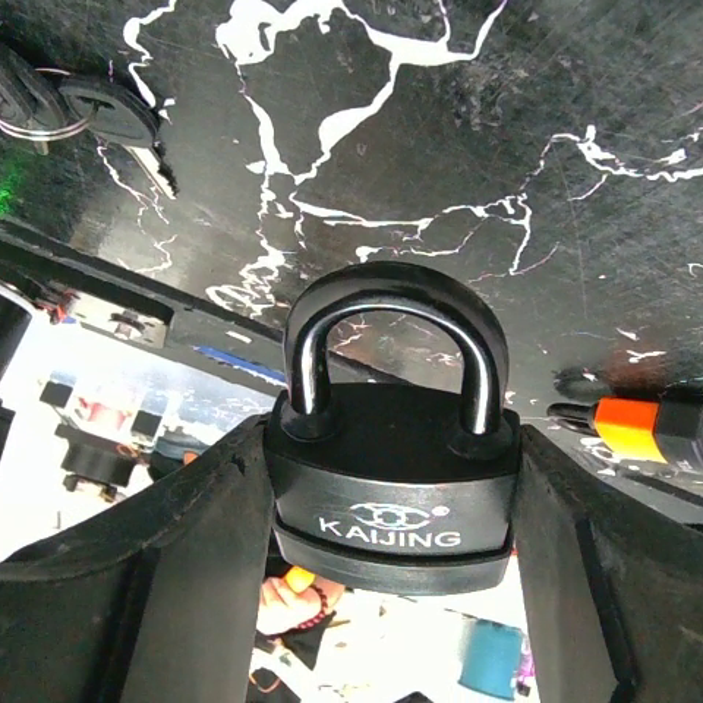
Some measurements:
What distance is there between the key @ x=126, y=123 and the padlock @ x=393, y=454? (Unit: millimetres) No need to be exact. Answer in JSON.
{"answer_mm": 108}

Checking: how far is the key @ x=126, y=123 from my camera right now? (Unit: millimetres) No need to be exact. Answer in JSON.
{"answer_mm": 159}

Planning a pinch grasp on the padlock @ x=393, y=454: how wide is it? (Unit: millimetres) No need to be exact. Answer in JSON.
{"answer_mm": 54}

Quick one: depth of the padlock @ x=393, y=454? (Unit: millimetres) No need to be exact. Answer in JSON.
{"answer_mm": 130}

